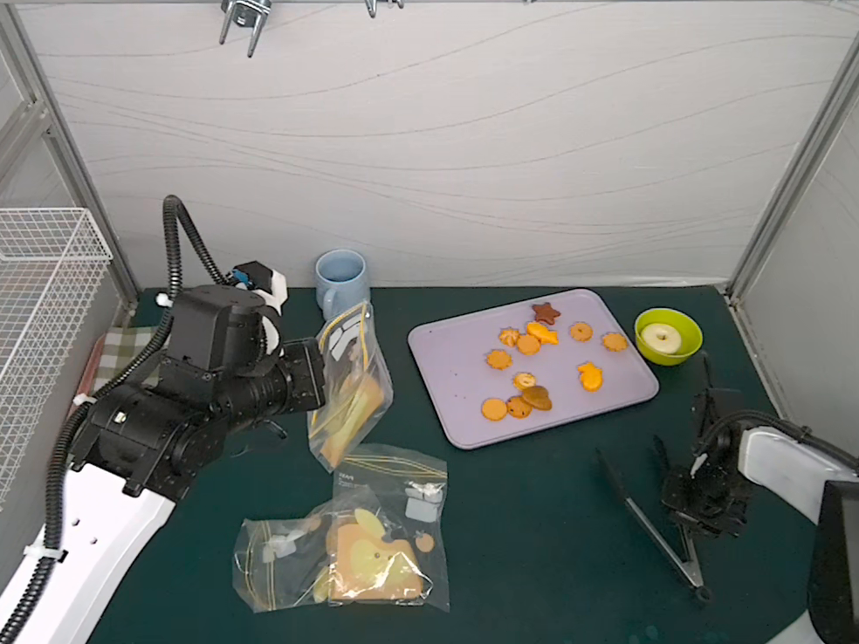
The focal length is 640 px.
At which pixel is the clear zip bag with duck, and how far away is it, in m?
(349, 551), 0.861 m
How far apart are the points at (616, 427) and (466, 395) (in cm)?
24.7
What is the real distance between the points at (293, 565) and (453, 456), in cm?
30.3
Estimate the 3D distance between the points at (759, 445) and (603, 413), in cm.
35.9
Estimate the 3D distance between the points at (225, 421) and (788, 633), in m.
0.540
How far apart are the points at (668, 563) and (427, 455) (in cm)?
37.5
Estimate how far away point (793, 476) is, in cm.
60.2
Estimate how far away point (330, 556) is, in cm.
85.8
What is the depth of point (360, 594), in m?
0.826
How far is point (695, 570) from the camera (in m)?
0.879
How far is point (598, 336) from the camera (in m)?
1.164
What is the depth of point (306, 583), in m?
0.829
